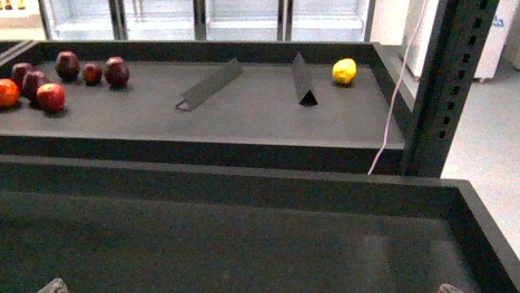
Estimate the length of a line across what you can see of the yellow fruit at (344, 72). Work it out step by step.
Real span ≈ 8.5 cm
Edge pixels: (344, 58), (344, 86)
Span in the image = 86 - 58 = 28 px
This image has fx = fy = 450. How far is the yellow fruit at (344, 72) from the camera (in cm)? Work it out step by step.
Depth = focal length × real span / span in the image = 450 × 8.5 / 28 = 136.6 cm
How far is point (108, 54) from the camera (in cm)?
155.4
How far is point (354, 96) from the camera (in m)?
1.253
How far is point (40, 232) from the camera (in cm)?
76.9
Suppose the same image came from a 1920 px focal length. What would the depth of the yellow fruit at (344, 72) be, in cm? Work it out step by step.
Depth = focal length × real span / span in the image = 1920 × 8.5 / 28 = 582.9 cm
